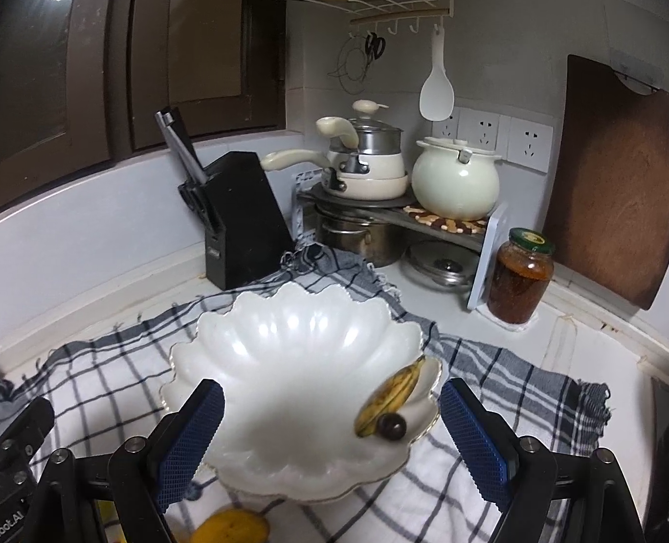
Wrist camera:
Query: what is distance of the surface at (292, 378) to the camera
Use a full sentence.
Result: The z-distance from the camera to the surface at (292, 378) is 350 mm.
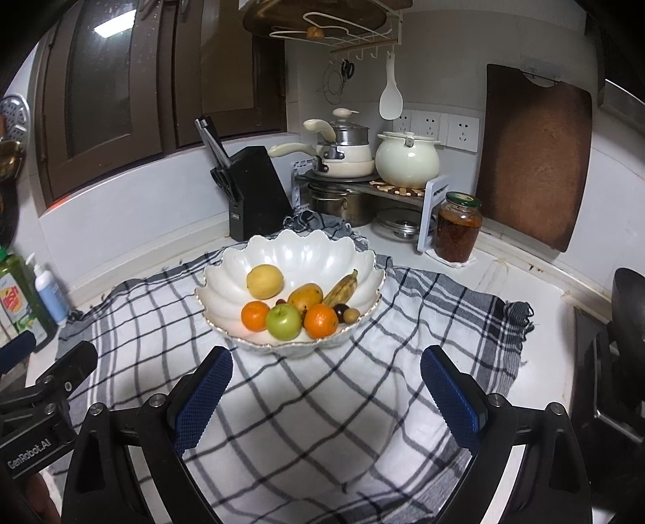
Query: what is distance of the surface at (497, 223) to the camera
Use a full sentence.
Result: The z-distance from the camera to the surface at (497, 223) is 521 mm.
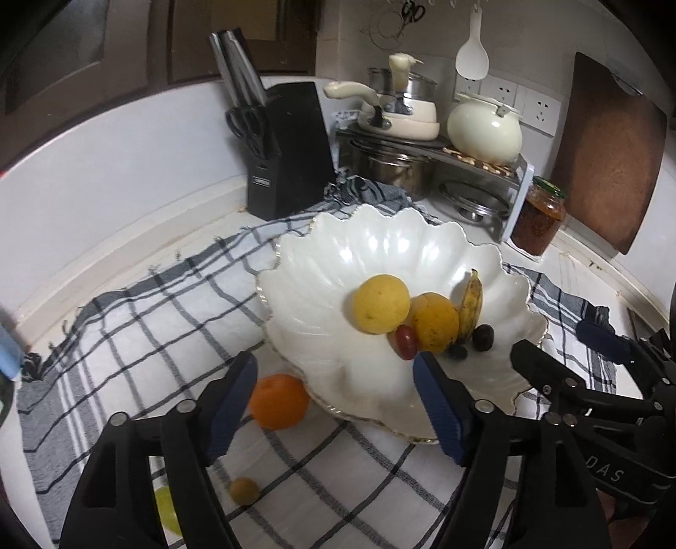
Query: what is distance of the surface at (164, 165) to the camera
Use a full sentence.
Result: The z-distance from the camera to the surface at (164, 165) is 311 mm.
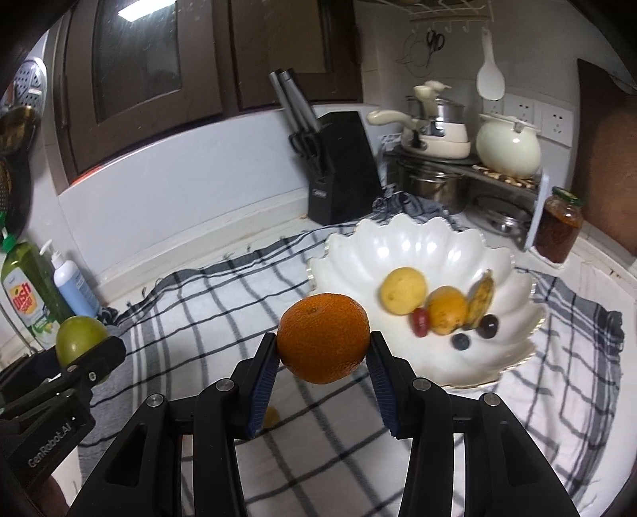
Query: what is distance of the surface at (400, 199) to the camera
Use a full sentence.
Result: The z-distance from the camera to the surface at (400, 199) is 497 mm.
